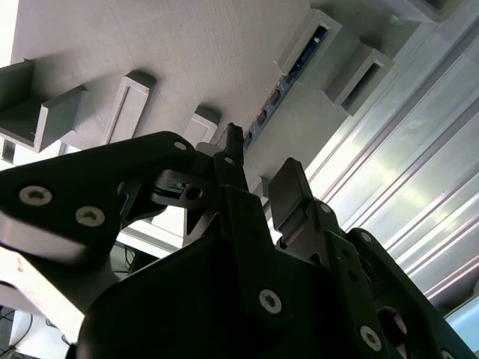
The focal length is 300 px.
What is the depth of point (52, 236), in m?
0.06
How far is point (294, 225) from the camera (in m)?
0.12
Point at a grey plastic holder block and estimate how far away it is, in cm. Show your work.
Location: (137, 85)
Endpoints: (114, 105), (141, 115)
Apparent size = √((141 − 114)² + (115 − 105)²) = 29 px
Actual size ≈ 1.7 cm
Depth = focal length × actual size ÷ apparent size = 300 × 1.7 ÷ 29 = 17.6 cm
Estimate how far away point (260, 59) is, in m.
0.18
